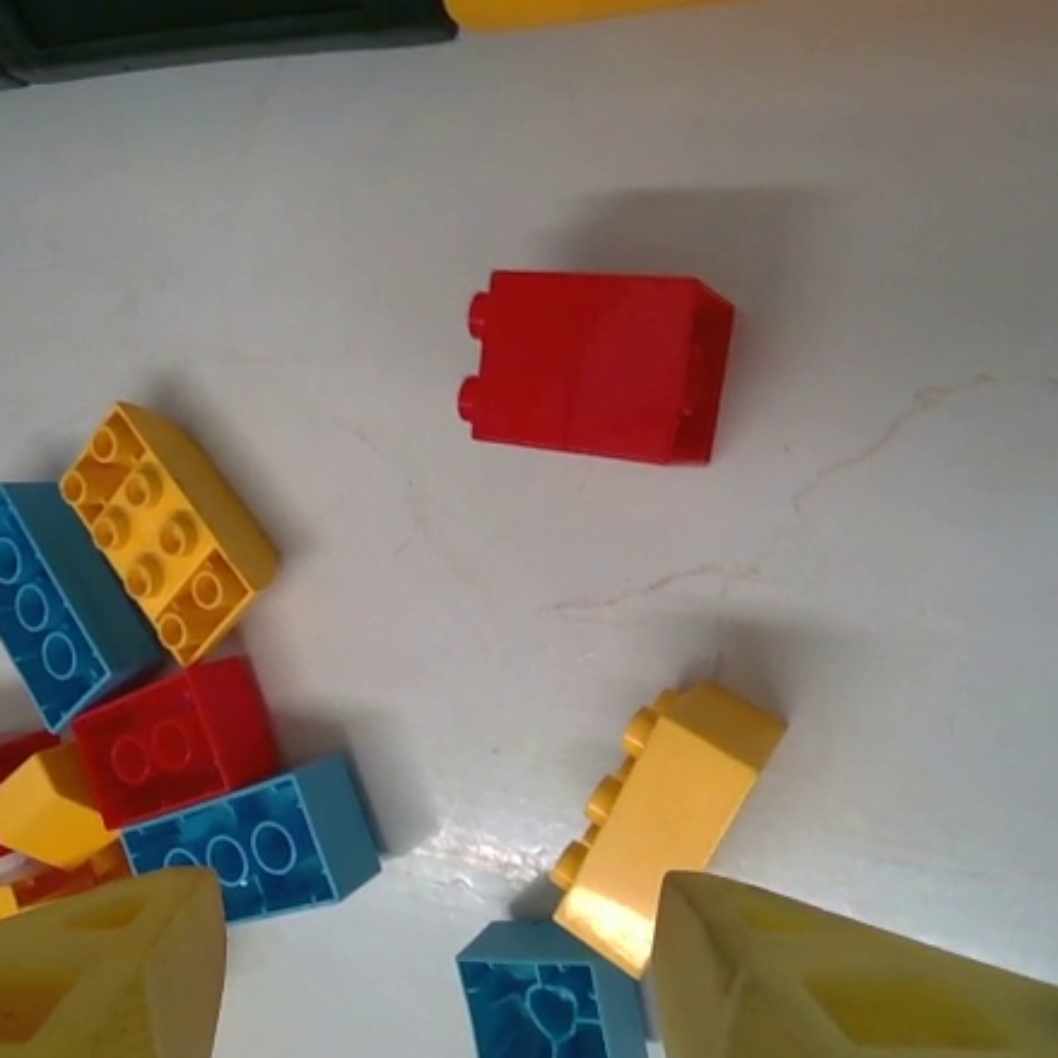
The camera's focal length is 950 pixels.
In the photo, the red lego seen at [601, 362] appears, relative to the blue lego seen at [75, 637], more to the right.
For the blue lego seen at [75, 637] versus the red lego seen at [601, 362] in the camera frame, the vertical direction is down.
With the blue lego seen at [75, 637] as reference, camera depth of the red lego seen at [601, 362]: closer.
